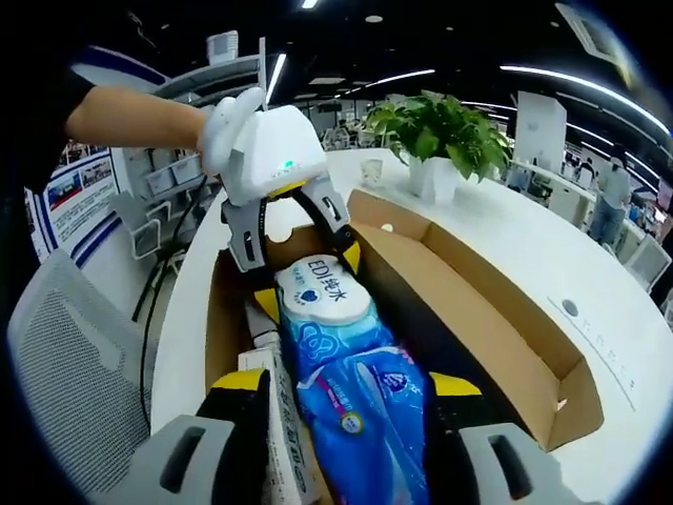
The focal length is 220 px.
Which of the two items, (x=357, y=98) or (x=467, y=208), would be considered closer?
(x=467, y=208)

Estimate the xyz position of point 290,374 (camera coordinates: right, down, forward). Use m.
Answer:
(-0.050, 0.092, 0.179)

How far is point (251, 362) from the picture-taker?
0.139m

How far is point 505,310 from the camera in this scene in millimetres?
213

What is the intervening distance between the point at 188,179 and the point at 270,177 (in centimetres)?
235.7

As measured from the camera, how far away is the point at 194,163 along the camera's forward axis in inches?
62.75

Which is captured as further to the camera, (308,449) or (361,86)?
(361,86)

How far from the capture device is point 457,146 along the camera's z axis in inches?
15.82

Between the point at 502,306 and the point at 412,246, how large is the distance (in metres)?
0.143

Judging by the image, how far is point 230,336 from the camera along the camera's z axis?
0.174 metres

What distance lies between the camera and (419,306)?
0.507 ft

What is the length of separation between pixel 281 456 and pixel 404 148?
0.627 meters

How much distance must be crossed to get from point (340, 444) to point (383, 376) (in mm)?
59

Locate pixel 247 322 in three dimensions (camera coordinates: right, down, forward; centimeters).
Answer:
(-10.4, 5.5, 21.3)

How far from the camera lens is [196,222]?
2.002m

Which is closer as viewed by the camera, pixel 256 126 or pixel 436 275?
pixel 256 126

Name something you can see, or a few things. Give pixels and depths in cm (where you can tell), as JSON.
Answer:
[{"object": "box wall", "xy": [473, 305]}, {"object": "grey mesh chair", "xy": [63, 358]}, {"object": "small white carton", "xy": [279, 421], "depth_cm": 10.7}, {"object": "potted plant", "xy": [442, 132], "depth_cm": 40.8}, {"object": "pack", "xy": [358, 400], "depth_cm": 13.0}, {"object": "round white table", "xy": [589, 274]}]

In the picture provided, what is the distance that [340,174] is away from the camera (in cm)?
82.5
